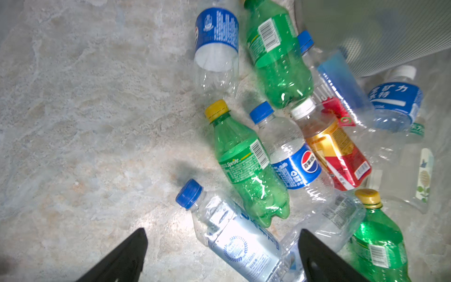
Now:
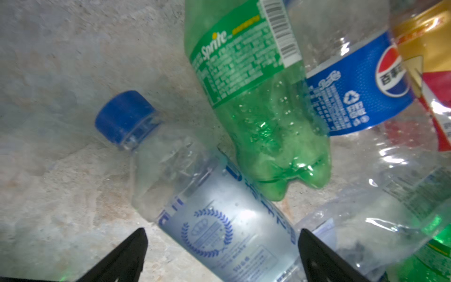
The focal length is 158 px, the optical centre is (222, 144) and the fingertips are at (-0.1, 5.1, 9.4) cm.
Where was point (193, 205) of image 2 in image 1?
[228, 234]
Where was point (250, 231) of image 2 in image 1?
[256, 245]
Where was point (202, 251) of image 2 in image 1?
[234, 258]
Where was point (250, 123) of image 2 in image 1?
[250, 191]
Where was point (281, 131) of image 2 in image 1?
[265, 193]
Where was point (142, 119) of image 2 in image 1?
[200, 193]
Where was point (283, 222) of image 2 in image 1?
[272, 238]
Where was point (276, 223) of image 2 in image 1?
[268, 239]
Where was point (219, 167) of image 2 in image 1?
[238, 214]
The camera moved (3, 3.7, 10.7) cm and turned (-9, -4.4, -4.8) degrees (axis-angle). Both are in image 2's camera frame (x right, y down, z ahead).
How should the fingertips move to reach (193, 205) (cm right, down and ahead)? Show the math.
In image 1: (228, 234)
Lens distortion: small
With the camera's turn undone = (228, 234) rotated by (9, 4.4, 4.8) degrees = (233, 205)
Disparity in x = 233 − 193 = 40 px
Pixels from centre = 233 − 222 = 11 px
Depth = (focal length × move right − pixels from centre × move ahead) ÷ disparity = (158 × 3 − 11 × 10.7) ÷ 40 = (474 − 117.7) ÷ 40 = 356.3 ÷ 40 = 8.9 cm
Right of the camera ≈ -1.6 cm
Down from the camera ≈ 3.2 cm
From the fingertips = (right, down, depth) − fingertips = (-1.6, 3.2, 8.9) − (-0.1, 5.1, 9.4) = (-1.5, -1.9, -0.5) cm
Is that point where the fingertips would close? no
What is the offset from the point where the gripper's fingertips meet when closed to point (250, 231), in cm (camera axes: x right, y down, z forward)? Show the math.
In image 1: (256, 245)
Lens distortion: small, but non-square pixels can throw off triangulation
Estimated depth ≈ 9.1 cm
Right of the camera ≈ 1.6 cm
Down from the camera ≈ 4.7 cm
From the fingertips = (right, down, depth) − fingertips = (1.6, 4.7, 9.1) − (-0.1, 5.1, 9.4) = (1.7, -0.4, -0.3) cm
Is that point where the fingertips would close? yes
